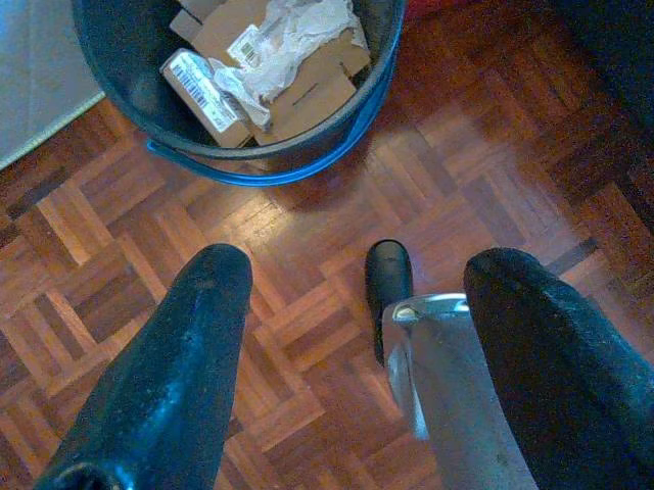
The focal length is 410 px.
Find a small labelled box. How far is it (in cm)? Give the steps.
Pixel: (205, 92)
Endpoints: (173, 54), (244, 141)
Size in the image = √((244 − 173)² + (141 − 54)²) = 112 px
Actual size ≈ 12.5 cm
Distance = focal length × actual size ÷ size in the image = 410 × 12.5 ÷ 112 = 45.8 cm
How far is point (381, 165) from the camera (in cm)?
62.2
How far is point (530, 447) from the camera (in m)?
0.074
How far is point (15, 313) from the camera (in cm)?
66.7
